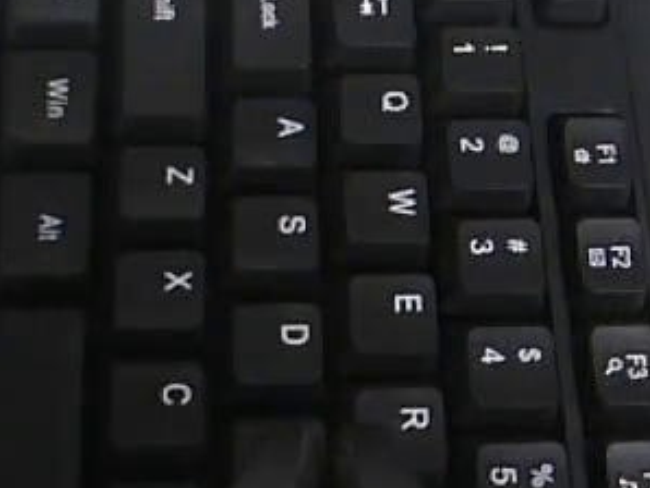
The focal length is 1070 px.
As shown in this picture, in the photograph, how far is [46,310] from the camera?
17.3cm

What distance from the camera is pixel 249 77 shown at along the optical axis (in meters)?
0.191

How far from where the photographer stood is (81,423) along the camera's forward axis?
0.549ft

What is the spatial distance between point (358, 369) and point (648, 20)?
89 mm

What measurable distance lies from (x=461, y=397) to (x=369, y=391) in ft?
0.049

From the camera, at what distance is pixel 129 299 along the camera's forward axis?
0.571ft

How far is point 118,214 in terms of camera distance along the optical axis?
0.179 m

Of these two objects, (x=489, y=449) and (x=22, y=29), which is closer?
(x=489, y=449)

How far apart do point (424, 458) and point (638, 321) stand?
0.145ft

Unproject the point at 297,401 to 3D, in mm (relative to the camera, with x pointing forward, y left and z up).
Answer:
(172, 4, -25)

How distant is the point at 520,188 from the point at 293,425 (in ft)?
0.187

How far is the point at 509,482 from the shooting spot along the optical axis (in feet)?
0.550

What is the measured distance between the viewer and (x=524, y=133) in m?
0.189

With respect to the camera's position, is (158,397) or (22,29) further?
(22,29)

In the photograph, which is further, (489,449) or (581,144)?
(581,144)

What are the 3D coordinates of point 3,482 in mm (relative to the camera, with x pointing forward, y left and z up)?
(164, 49, -37)

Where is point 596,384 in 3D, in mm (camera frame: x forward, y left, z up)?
(174, -44, -23)

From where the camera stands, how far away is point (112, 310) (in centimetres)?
17.5

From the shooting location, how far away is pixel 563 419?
175mm

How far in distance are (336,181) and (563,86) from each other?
0.154 feet

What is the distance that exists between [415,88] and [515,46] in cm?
2.1
